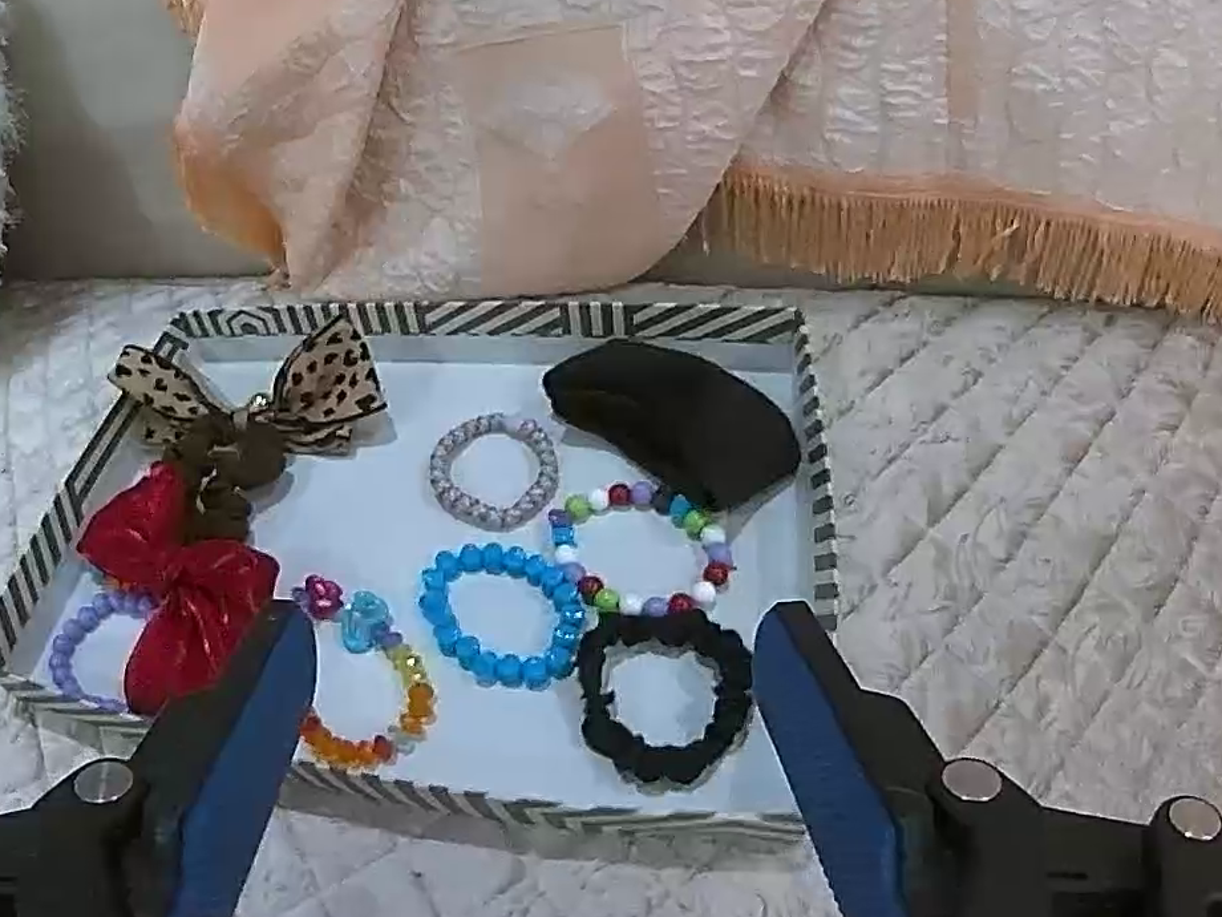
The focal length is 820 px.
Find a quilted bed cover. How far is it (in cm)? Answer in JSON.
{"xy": [1115, 596], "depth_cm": 25.9}
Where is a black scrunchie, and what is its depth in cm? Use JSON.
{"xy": [663, 702], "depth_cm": 26.9}
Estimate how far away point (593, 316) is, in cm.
37.9
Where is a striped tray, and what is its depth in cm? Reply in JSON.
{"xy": [810, 485], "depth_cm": 30.3}
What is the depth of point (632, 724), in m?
0.265
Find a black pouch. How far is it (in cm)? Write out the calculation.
Pixel: (676, 423)
Endpoints: (642, 468), (709, 361)
Size in the image = sqrt((709 - 642)^2 + (468 - 361)^2) = 126 px
Real size: about 5.3 cm
Depth = focal length * real size / size in the image = 820 * 5.3 / 126 = 34.5 cm
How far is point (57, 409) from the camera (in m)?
0.454
